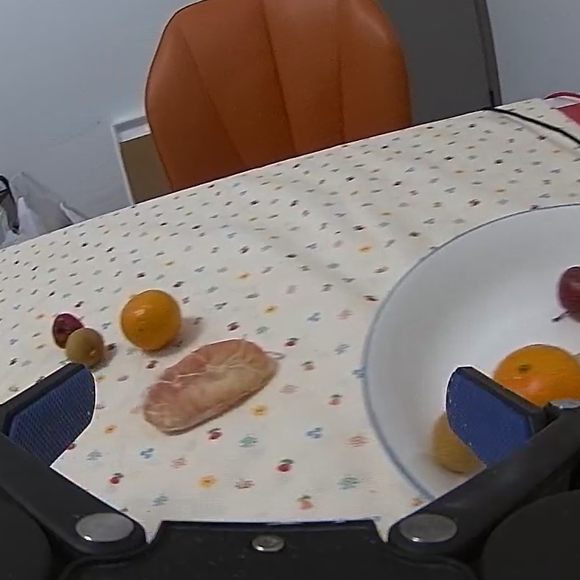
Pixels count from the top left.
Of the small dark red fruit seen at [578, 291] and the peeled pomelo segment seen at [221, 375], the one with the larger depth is the peeled pomelo segment.
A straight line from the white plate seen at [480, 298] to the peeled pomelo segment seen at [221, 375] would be 14 centimeters long.
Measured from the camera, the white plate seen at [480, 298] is 27 centimeters away.
